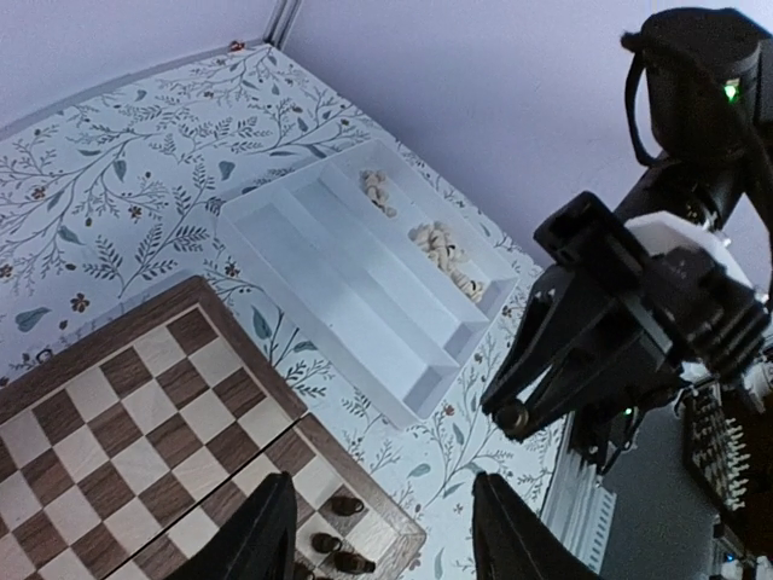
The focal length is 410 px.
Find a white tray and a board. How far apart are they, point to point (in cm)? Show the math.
White tray: at (350, 302), depth ~ 40.6 cm
Board: at (132, 411), depth ~ 23.8 cm
Offset in the image plane ~ 15.6 cm
Depth offset = 40.6 - 23.8 = 16.8 cm
Distance = sqrt(offset in the image plane**2 + depth offset**2) = sqrt(15.6**2 + 16.8**2) = 22.9 cm
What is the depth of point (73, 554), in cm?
16.7
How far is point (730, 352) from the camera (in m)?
0.083
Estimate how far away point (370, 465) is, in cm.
32.8
